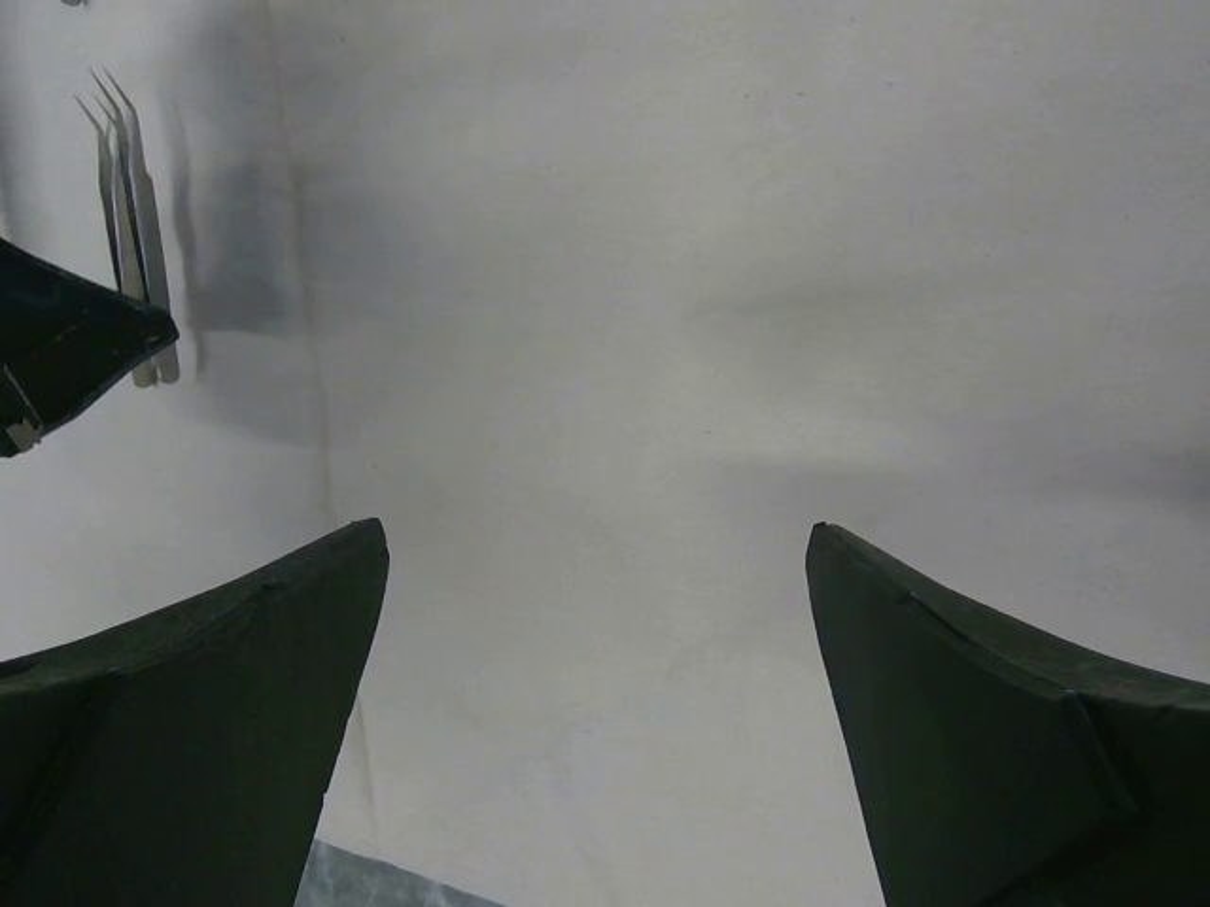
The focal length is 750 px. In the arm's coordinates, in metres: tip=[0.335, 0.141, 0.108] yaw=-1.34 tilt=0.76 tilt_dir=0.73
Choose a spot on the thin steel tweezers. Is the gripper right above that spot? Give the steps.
Thin steel tweezers: at (123, 180)
Going straight down, the gripper lands at: (731, 448)
Gap right in the image ≈ -0.265 m
Gap up in the image ≈ 0.094 m
Image right, in the arm's axes = (cos(yaw), sin(yaw)) = (cos(-1.34), sin(-1.34)) = (0.229, -0.973)
Image up, in the arm's axes = (-sin(yaw), cos(yaw)) = (0.973, 0.229)
Move = gap right · image right + gap up · image up = -0.265 · (0.229, -0.973) + 0.094 · (0.973, 0.229) = (0.031, 0.279) m
New position = tip + move = (0.335, 0.141) + (0.031, 0.279) = (0.366, 0.420) m
Length of the move = √(0.031² + 0.279²) = 0.281 m
Lined up (within 0.02 m)? 0.281 ≥ 0.02, so no
